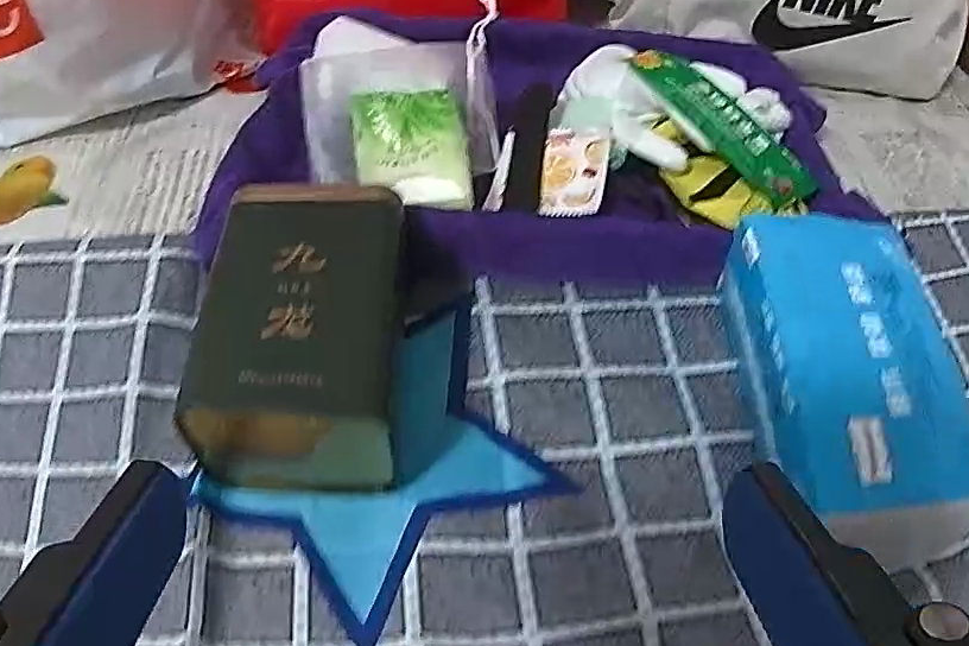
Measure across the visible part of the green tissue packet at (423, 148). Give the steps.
Physical span ≈ 5.8 cm
Edges: (355, 150), (466, 147)
Span in the image = √((466 − 355)² + (150 − 147)²) = 111 px
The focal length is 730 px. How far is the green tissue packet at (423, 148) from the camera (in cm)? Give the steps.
Distance = focal length × physical span / span in the image = 730 × 5.8 / 111 = 38.1 cm
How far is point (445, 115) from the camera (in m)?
0.38
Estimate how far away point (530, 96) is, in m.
0.44
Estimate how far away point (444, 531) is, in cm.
27.1
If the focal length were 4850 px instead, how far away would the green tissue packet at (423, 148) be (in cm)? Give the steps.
Distance = focal length × physical span / span in the image = 4850 × 5.8 / 111 = 253.4 cm
